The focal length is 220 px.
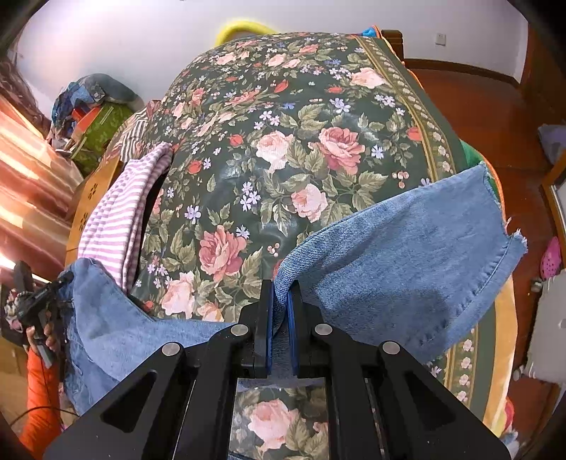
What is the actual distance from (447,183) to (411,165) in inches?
2.26

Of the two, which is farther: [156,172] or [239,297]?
[156,172]

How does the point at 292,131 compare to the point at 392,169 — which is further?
the point at 292,131

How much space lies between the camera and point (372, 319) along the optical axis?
141 mm

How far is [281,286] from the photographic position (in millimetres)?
115

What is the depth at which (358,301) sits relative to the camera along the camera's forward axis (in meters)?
0.14

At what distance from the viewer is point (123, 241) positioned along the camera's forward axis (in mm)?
273

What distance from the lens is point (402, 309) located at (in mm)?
144

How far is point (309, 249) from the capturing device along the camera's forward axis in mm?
121

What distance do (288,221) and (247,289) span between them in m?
0.08

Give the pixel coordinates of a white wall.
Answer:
(124, 39)

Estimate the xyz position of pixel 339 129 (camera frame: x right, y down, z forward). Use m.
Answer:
(0.069, -0.117, 0.215)

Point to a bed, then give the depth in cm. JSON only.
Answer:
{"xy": [301, 117], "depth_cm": 22.8}

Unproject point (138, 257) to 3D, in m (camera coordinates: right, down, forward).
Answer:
(-0.211, 0.034, 0.284)

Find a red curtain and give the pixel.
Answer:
[25, 184]

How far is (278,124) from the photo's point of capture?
23.2 cm

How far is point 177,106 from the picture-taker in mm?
437

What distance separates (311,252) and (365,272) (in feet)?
0.16

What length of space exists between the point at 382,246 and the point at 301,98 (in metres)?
0.21

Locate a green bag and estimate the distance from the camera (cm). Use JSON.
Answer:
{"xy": [103, 131], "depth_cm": 104.0}
